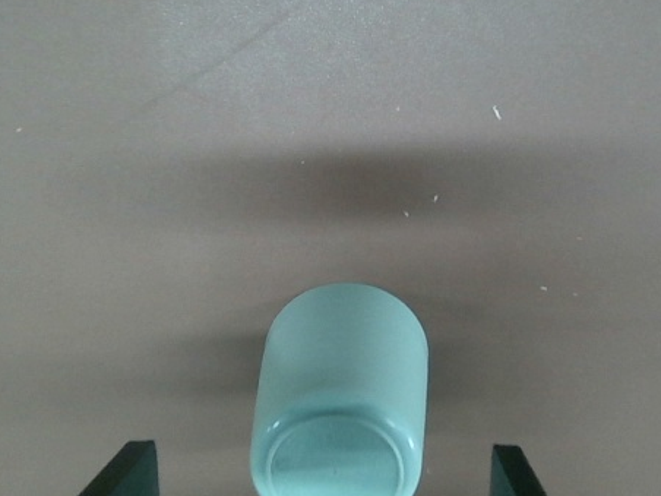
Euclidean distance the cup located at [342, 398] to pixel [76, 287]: 15 centimeters
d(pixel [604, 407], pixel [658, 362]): 3 centimeters
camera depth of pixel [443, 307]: 25 centimeters
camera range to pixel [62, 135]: 24 centimeters
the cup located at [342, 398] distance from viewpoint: 18 centimeters
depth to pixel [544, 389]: 26 centimeters
